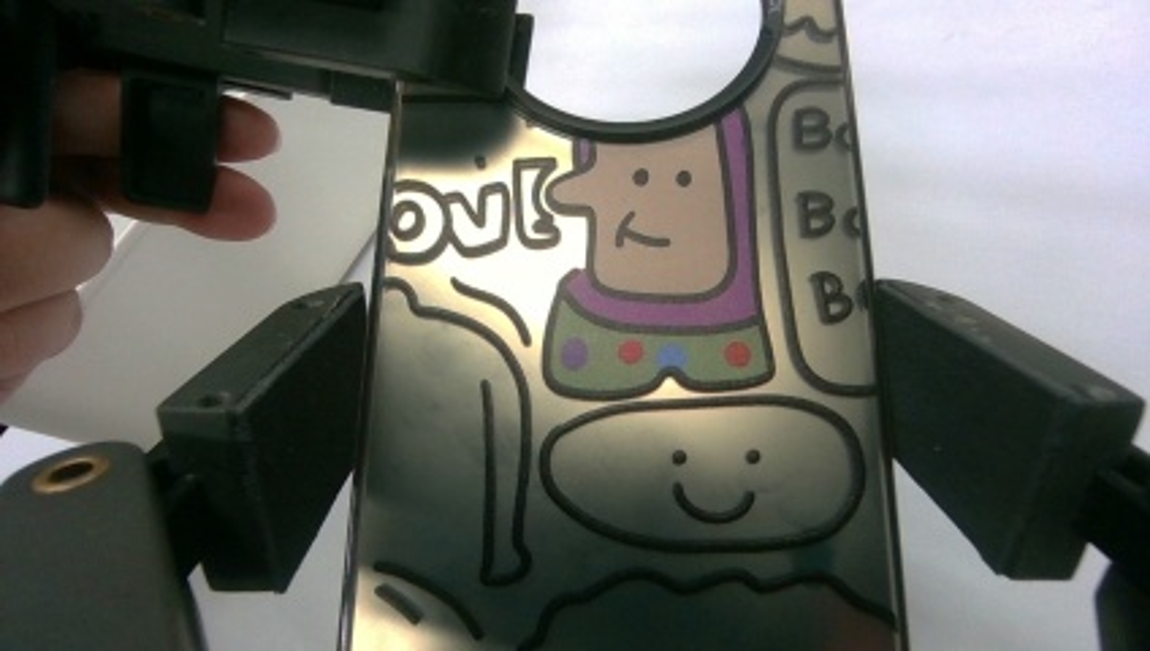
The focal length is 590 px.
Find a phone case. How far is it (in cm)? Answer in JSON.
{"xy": [625, 495], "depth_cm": 8.3}
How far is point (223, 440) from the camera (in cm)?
6.4
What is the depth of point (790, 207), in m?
0.09
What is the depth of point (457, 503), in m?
0.09
